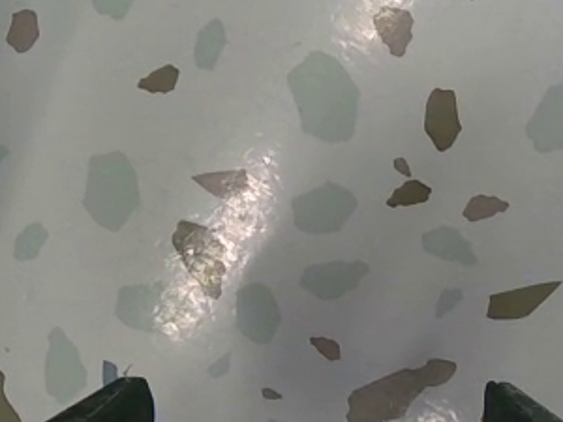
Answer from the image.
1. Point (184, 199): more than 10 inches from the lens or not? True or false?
False.
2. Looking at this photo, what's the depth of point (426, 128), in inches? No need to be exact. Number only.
7
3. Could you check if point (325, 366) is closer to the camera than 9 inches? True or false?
True.
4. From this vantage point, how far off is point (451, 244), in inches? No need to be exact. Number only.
7
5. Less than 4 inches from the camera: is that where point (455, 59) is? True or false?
False.
